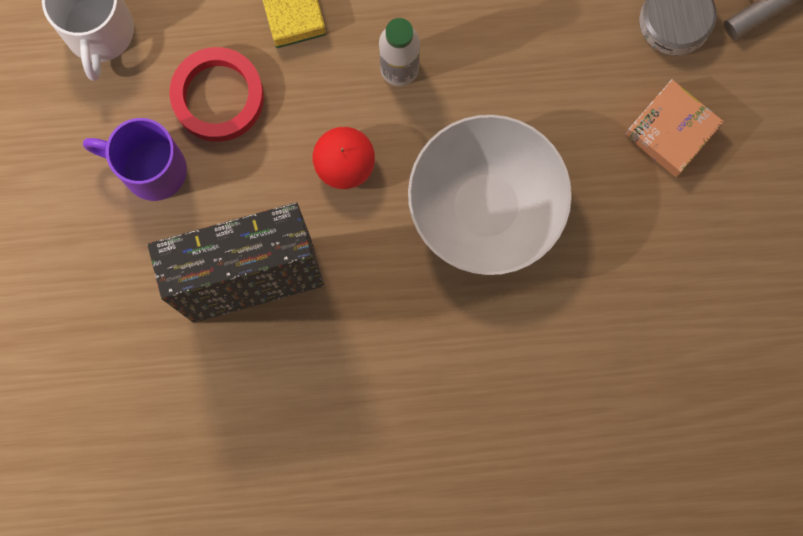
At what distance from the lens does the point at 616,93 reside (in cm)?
157.7

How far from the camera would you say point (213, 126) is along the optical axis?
5.073 ft

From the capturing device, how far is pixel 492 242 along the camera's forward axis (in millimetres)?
1543

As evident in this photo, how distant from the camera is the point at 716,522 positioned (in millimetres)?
1500

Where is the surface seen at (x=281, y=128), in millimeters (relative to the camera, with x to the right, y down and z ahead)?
(-140, -163, 1571)

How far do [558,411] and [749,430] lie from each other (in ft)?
0.71

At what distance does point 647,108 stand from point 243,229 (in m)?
0.50

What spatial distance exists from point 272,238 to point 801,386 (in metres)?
0.63

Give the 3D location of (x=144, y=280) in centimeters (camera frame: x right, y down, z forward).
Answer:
(-29.5, 1.4, 154.3)

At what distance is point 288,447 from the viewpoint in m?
1.51

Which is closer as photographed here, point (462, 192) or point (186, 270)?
point (186, 270)

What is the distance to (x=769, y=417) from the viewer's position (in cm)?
151.8

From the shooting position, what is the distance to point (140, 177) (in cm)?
155.8

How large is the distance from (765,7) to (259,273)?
2.233ft

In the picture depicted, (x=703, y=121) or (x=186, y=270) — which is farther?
(x=703, y=121)

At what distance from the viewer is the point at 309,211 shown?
1555mm

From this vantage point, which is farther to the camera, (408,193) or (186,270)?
(408,193)

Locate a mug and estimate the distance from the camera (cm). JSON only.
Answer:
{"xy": [87, 19], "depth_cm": 158.7}
